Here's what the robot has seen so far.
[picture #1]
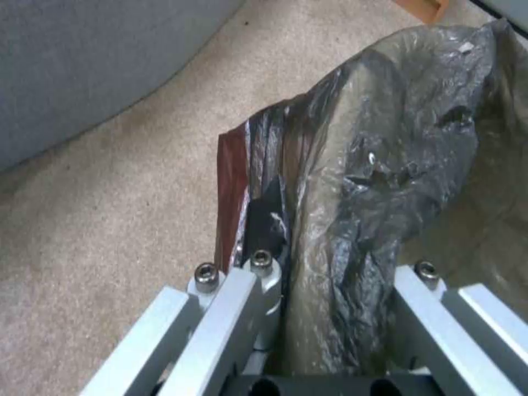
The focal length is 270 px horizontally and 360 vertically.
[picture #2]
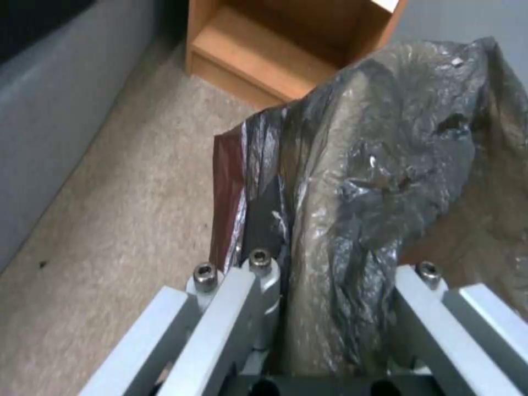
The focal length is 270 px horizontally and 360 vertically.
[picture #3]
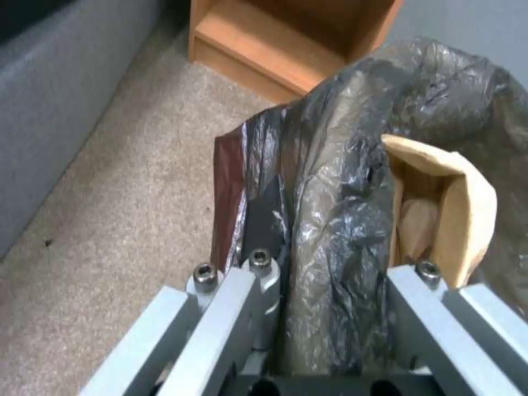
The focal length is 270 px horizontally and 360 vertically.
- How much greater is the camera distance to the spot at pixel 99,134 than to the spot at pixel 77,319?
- 0.131 m.
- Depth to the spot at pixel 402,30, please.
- 0.765 m.
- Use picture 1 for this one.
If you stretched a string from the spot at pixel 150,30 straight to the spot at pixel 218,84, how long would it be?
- 0.150 m.
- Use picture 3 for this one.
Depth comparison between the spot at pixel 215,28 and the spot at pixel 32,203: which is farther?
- The spot at pixel 215,28.
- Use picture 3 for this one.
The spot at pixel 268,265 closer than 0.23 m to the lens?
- Yes.
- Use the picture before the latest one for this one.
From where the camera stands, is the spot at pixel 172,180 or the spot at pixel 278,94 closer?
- The spot at pixel 172,180.
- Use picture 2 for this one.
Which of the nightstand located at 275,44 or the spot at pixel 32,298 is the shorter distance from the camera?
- The spot at pixel 32,298.
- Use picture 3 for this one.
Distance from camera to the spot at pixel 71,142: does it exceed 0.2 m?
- Yes.
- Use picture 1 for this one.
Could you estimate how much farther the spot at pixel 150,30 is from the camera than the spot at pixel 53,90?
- 0.058 m.
